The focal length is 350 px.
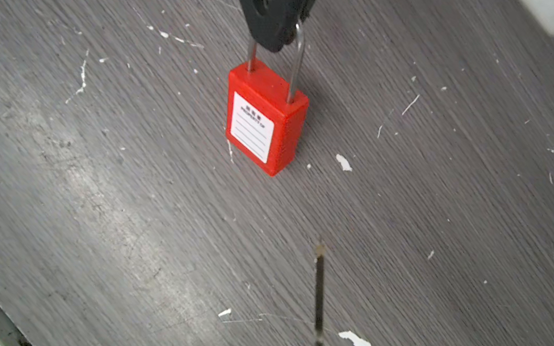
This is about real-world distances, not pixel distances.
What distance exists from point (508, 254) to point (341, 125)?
14.2 centimetres

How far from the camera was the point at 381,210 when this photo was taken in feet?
0.729

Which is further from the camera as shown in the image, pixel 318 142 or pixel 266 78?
pixel 318 142

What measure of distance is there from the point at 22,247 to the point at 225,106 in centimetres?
14.1

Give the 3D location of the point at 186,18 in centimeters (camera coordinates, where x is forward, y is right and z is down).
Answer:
(22.4, -5.3, -8.7)

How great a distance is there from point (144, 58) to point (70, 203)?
0.300ft

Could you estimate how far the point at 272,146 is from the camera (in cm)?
19.0

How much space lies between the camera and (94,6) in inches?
8.85

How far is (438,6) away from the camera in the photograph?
0.733 ft

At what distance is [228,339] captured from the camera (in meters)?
0.222

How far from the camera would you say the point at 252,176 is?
0.223m

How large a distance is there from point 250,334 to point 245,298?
0.86 inches

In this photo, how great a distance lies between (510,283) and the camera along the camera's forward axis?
22.2cm

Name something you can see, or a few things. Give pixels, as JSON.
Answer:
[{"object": "shackle", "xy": [299, 58]}, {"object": "key", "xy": [318, 302]}]

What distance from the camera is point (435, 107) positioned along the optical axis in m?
0.223

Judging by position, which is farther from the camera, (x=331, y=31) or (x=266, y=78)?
(x=331, y=31)

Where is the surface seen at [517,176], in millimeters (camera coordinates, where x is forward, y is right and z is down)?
(222, 164, 2)
